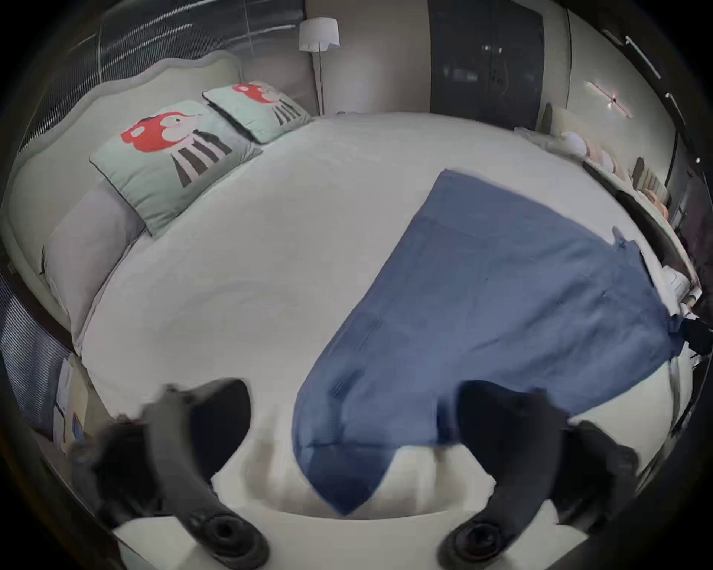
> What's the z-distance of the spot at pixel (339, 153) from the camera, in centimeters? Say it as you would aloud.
Forty-three centimetres
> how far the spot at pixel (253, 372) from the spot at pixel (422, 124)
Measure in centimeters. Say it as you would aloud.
Ninety-three centimetres
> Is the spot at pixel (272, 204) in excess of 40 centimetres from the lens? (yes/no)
No
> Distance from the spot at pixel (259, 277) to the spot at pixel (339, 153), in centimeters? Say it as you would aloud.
Thirty-seven centimetres
